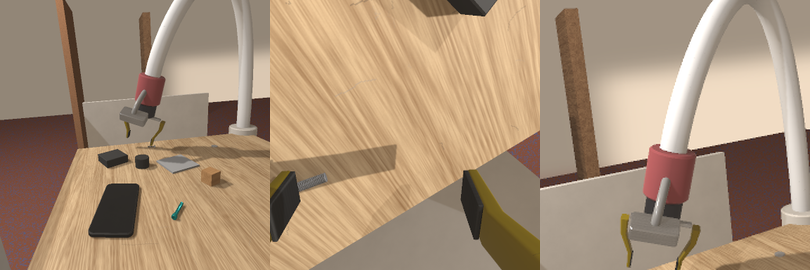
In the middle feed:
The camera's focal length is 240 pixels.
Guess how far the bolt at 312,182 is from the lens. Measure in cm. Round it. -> 12cm.
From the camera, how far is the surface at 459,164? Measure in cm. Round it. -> 15cm.
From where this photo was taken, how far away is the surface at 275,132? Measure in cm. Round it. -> 11cm.
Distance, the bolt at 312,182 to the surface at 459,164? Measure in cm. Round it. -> 9cm.
